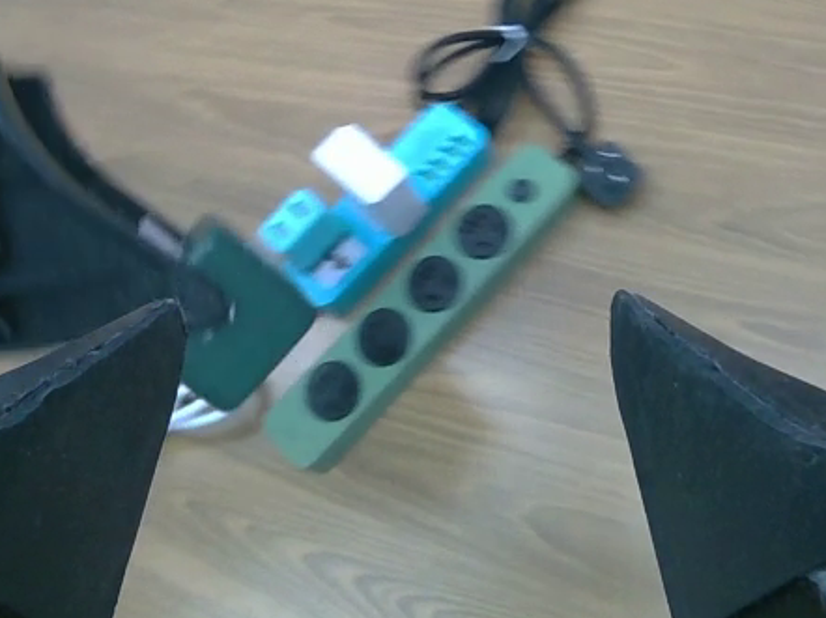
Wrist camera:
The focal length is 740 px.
If the dark green cube adaptor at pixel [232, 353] is handed over to where the white plug block at pixel [365, 170] sits, which way does it travel in the image, left or right?
right
Which way should the dark green cube adaptor be pushed to move it toward the middle of the photo, right or left?
right
With two side-by-side cameras at this spot, which would have the bigger pixel offset between views: the dark green cube adaptor or the green power strip at pixel [436, 292]?
the dark green cube adaptor
In a top-to-bottom list of what's in the photo, would the white plug block at pixel [365, 170] be placed ahead of the green power strip at pixel [436, 292]?
yes
Suppose the wrist-camera picture is spun 180 degrees. Of the dark green cube adaptor or the white plug block at pixel [365, 170], which ends up closer to the image's top?
the dark green cube adaptor
